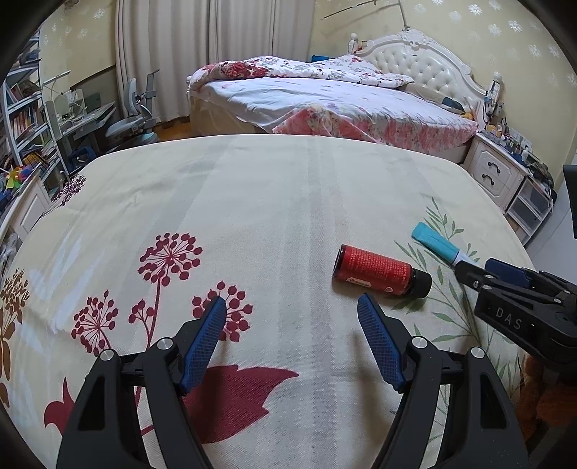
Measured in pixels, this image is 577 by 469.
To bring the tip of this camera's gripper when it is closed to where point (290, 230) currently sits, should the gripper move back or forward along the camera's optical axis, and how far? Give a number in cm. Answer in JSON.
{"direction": "forward", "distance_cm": 5.1}

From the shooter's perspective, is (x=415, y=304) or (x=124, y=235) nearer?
(x=415, y=304)

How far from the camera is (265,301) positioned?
139mm

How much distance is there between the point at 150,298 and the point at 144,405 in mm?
76

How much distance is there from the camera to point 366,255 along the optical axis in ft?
0.455

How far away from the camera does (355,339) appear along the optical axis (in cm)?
12.3

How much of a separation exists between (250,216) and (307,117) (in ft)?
1.127

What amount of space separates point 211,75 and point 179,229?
1.255 meters

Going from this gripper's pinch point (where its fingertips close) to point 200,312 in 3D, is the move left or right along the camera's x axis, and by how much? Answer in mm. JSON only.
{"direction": "left", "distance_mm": 58}

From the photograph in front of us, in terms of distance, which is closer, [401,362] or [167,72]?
[401,362]

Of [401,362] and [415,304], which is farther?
[415,304]

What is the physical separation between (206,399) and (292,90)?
0.776 metres

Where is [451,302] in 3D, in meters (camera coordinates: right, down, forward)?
(0.128, 0.048, 0.139)

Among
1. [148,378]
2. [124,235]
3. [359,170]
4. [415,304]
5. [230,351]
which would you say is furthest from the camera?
[359,170]

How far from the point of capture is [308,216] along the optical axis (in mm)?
194

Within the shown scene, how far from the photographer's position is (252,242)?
0.171m

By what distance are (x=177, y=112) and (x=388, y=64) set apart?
96.45 inches

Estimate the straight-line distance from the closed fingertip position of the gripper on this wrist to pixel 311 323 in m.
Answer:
0.019

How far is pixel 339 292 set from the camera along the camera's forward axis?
14.5 centimetres

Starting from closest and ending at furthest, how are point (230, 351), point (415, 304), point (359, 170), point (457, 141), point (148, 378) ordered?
point (148, 378) → point (230, 351) → point (415, 304) → point (359, 170) → point (457, 141)

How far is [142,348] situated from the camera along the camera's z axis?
105 millimetres

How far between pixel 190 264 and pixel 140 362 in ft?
0.316

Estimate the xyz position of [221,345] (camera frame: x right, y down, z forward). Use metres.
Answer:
(-0.042, 0.060, 0.116)

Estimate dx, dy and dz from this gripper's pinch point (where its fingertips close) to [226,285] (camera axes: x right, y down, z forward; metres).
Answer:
(-0.044, -0.006, 0.013)

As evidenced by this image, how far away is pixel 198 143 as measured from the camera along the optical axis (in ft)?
0.979

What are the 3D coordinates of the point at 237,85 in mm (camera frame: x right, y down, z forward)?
(-244, -704, 790)

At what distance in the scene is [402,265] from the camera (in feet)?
0.443
